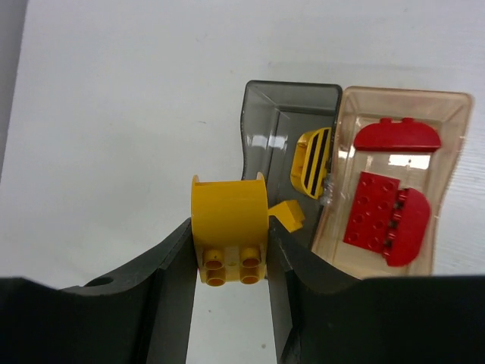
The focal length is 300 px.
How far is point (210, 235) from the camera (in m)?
0.124
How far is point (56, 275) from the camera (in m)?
0.454
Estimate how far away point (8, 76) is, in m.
0.548
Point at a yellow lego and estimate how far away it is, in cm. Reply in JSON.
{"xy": [312, 152], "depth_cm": 25.5}
